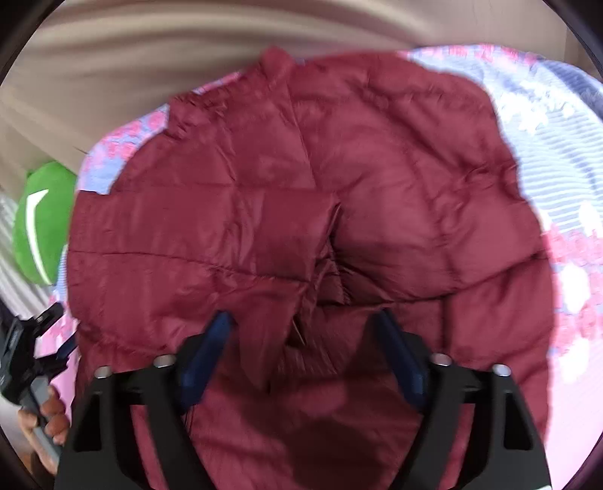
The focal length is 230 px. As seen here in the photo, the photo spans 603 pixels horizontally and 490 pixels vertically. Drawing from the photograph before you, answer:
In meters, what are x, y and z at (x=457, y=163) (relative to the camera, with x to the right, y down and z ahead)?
(0.108, -0.062, 0.129)

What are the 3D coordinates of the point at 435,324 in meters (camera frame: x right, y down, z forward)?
(0.077, 0.042, 0.115)

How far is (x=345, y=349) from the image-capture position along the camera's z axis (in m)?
0.120

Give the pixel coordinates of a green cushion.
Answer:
(42, 222)

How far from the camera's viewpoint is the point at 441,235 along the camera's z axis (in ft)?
0.405

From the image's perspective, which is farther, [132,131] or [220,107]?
[132,131]

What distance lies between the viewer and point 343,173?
0.148 m

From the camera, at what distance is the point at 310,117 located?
16.7 cm

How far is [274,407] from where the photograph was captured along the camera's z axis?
0.410 feet

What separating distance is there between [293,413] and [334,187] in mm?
150

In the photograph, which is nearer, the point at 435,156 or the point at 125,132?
the point at 435,156

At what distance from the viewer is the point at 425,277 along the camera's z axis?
0.400 feet

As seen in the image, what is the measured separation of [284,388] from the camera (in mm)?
123

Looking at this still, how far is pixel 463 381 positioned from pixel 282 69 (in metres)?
0.291

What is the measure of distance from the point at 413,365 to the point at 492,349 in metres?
0.082

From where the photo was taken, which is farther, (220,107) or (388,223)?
(220,107)

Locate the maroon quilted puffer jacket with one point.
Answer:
(302, 196)

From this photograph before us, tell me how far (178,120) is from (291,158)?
19.8cm

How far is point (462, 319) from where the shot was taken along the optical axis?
4.38 inches
